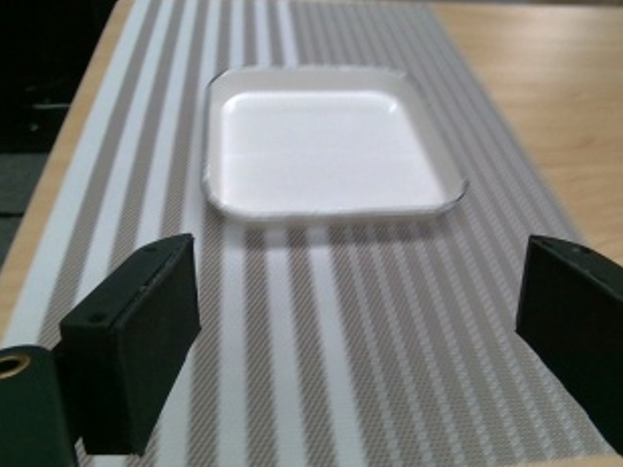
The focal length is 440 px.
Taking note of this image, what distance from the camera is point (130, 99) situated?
31.6 cm

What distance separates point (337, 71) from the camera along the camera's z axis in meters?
0.325

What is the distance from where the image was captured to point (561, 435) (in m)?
0.177

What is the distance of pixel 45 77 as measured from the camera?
132.0cm

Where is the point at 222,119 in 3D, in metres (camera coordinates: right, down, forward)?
(-0.060, -0.078, 0.301)

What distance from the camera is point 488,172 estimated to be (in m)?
0.286

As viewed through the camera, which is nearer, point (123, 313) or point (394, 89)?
point (123, 313)

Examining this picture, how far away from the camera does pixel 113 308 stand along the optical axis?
64 mm

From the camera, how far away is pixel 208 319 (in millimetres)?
204

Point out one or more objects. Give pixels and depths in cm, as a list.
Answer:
- white tray (327, 145): 29.3 cm

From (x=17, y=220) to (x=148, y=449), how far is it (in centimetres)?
112.3

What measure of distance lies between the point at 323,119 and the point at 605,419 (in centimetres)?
27.0

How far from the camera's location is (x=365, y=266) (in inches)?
9.01

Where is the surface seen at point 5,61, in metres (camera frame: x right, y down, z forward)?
(-0.854, -0.481, 1.232)

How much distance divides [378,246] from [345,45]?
233mm

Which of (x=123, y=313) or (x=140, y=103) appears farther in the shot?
(x=140, y=103)

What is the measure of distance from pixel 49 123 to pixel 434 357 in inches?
56.02

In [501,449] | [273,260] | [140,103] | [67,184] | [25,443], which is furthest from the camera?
[140,103]
